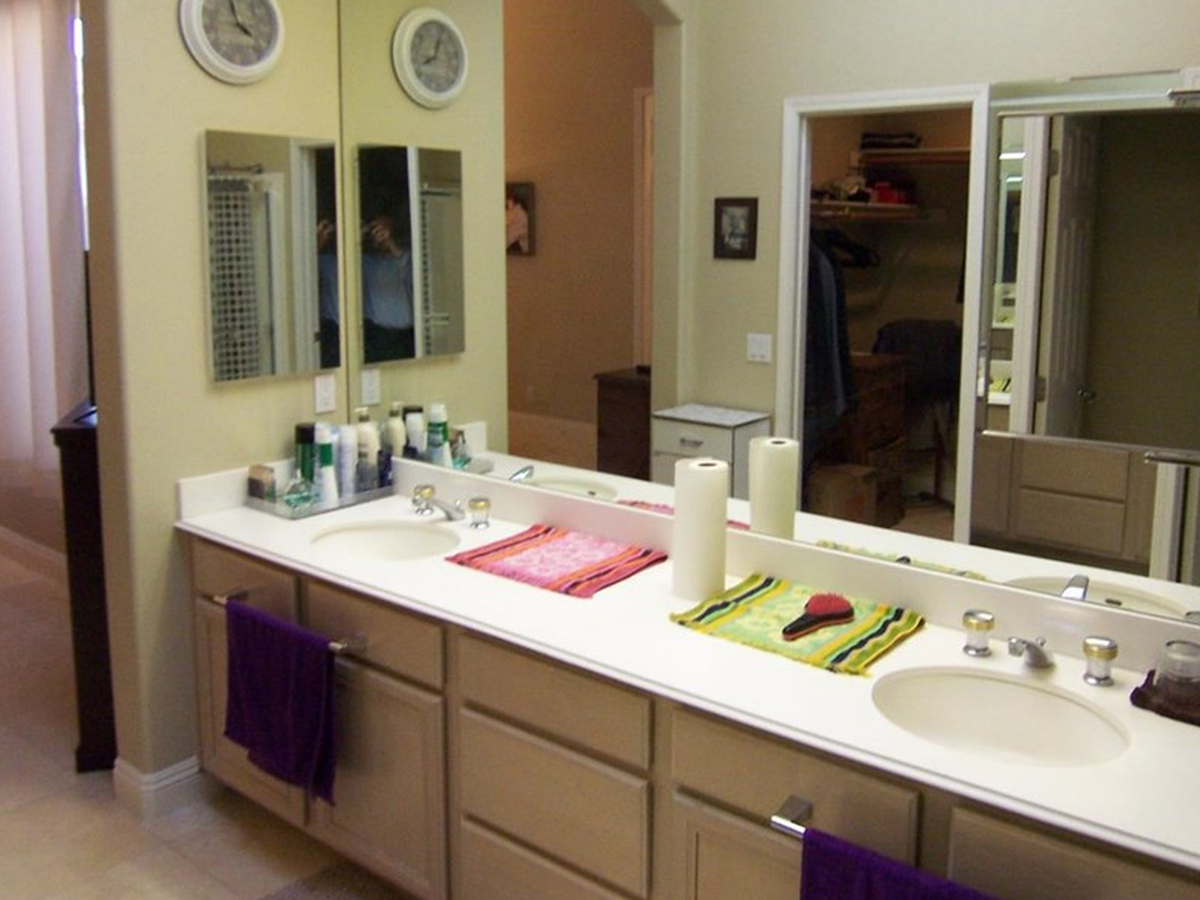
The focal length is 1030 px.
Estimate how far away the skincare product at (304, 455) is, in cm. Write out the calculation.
Opposite edges: (305, 422), (305, 480)
True size ≈ 16.7 cm
Size in the image = 480 - 422 = 58 px
Depth = focal length × true size / size in the image = 1030 × 16.7 / 58 = 296.6 cm
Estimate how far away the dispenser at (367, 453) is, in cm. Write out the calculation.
Opposite edges: (367, 407), (369, 490)
True size ≈ 24.3 cm
Size in the image = √((369 - 367)² + (490 - 407)²) = 83 px
Depth = focal length × true size / size in the image = 1030 × 24.3 / 83 = 301.6 cm
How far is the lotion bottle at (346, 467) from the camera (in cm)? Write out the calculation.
Opposite edges: (348, 424), (347, 500)
True size ≈ 21.8 cm
Size in the image = √((348 - 347)² + (500 - 424)²) = 76 px
Depth = focal length × true size / size in the image = 1030 × 21.8 / 76 = 295.4 cm
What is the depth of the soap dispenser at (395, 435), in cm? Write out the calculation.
Opposite edges: (395, 404), (392, 467)
True size ≈ 19.2 cm
Size in the image = √((395 - 392)² + (467 - 404)²) = 63 px
Depth = focal length × true size / size in the image = 1030 × 19.2 / 63 = 313.9 cm
